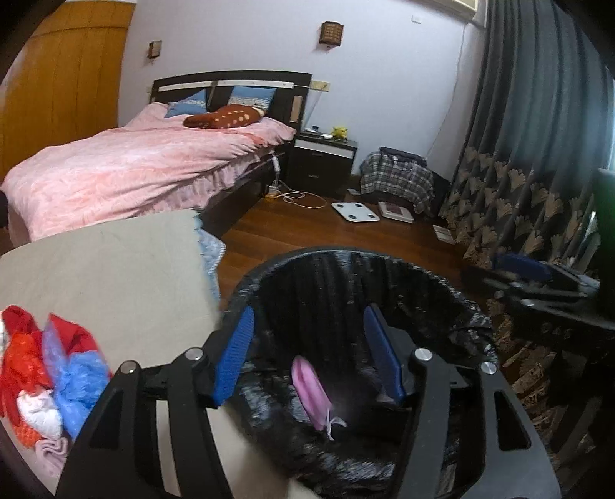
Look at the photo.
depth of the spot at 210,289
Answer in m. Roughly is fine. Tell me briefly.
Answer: It's roughly 0.3 m from the lens.
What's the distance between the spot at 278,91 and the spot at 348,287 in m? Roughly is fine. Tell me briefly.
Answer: About 2.1 m apart.
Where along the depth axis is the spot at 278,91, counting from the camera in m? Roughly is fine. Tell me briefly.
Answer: Somewhere near 1.8 m.
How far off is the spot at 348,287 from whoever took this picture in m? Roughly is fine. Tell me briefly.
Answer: The depth is 0.4 m.
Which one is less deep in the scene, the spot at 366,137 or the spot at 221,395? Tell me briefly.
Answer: It looks like the spot at 221,395 is nearer.
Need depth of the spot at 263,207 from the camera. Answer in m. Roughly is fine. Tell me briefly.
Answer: Estimated at 1.6 m.
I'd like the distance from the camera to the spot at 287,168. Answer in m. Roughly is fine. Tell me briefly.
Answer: Estimated at 1.8 m.
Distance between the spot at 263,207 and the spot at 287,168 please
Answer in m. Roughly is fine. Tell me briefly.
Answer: Roughly 0.5 m.
